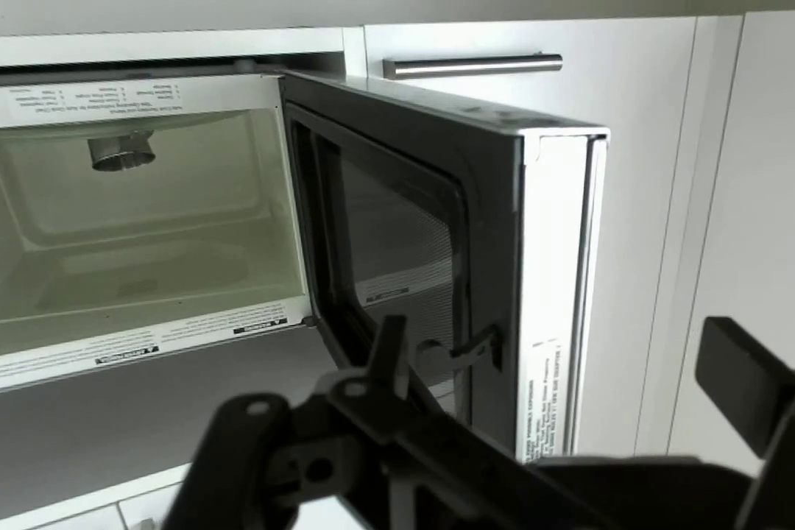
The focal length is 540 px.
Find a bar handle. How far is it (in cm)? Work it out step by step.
Location: (542, 61)
Edge pixels: (383, 69), (561, 63)
Size in the image = √((561 − 383)² + (69 − 63)²) = 178 px
Actual size ≈ 17.6 cm
Depth = focal length × actual size / size in the image = 540 × 17.6 / 178 = 53.4 cm
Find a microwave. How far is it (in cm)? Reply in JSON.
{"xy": [244, 199], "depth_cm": 80.2}
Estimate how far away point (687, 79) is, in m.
0.639
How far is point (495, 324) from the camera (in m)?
0.207
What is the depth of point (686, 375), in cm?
81.2
